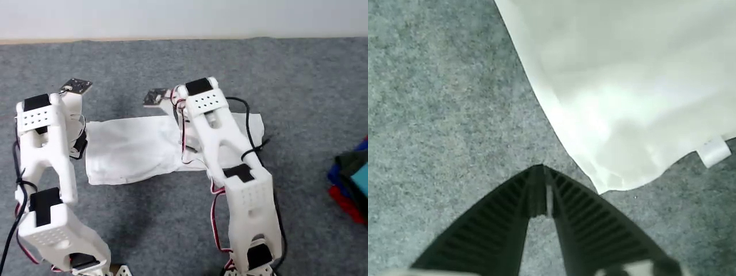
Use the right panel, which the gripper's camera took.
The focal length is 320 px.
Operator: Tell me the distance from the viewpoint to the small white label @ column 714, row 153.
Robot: It's roughly 0.176 meters from the lens.
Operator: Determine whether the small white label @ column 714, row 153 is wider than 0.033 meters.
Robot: no
